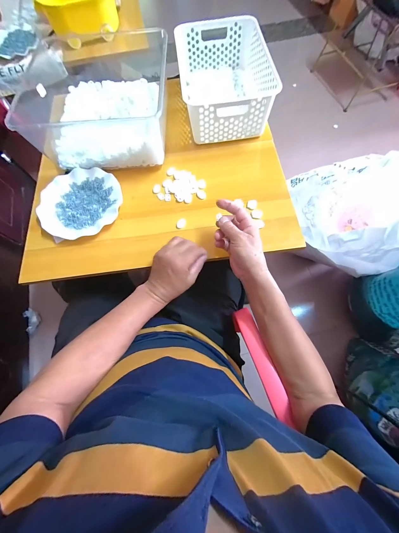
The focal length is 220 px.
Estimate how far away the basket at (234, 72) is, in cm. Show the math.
Endpoints: (221, 18), (238, 139)
True span ≈ 31.1 cm
Span in pixels = √((238 - 221)² + (139 - 18)²) = 122 px
Distance = focal length · true span / span in pixels = 220 · 31.1 / 122 = 56.1 cm
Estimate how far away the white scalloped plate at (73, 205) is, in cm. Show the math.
Endpoints: (38, 205), (121, 205)
True span ≈ 19.1 cm
Span in pixels = 121 - 38 = 83 px
Distance = focal length · true span / span in pixels = 220 · 19.1 / 83 = 50.6 cm
